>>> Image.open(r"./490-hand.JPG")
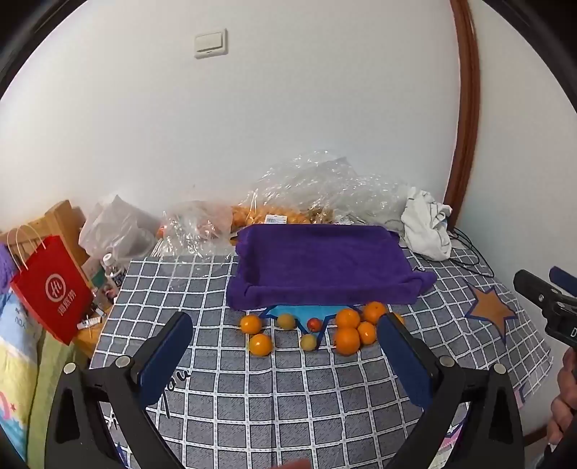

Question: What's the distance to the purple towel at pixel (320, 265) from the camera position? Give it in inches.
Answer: 18 in.

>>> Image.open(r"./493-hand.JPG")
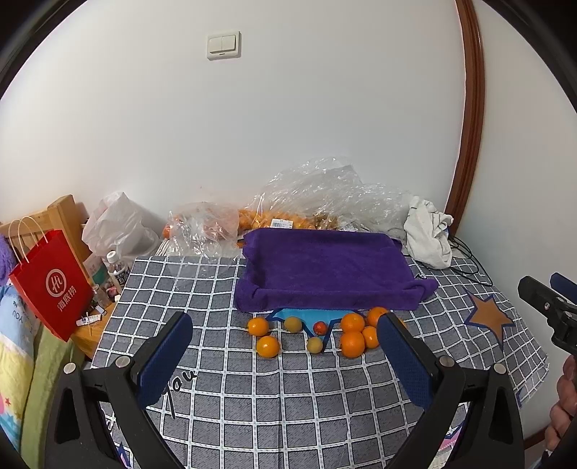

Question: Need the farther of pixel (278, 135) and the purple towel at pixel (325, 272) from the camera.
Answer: Pixel (278, 135).

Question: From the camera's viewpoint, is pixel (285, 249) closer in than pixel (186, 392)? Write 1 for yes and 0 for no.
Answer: 0

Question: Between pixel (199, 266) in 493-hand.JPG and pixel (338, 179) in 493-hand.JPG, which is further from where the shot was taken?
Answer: Pixel (338, 179) in 493-hand.JPG.

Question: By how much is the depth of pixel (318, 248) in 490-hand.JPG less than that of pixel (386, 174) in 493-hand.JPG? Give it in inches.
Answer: 4 in.

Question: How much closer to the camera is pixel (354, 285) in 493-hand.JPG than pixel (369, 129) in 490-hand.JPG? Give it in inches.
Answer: 4 in.

